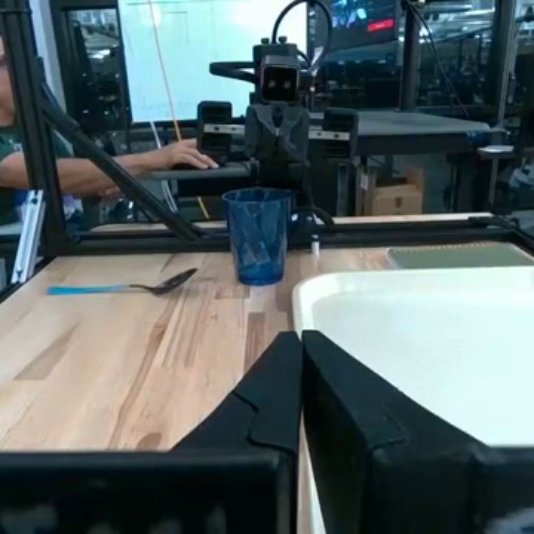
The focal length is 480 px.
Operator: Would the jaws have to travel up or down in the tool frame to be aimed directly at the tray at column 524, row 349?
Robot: It's down in the gripper's frame.
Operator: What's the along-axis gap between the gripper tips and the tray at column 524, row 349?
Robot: That'd be 11.9 inches.
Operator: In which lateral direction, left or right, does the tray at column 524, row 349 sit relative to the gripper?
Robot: Right, as far as I can tell.
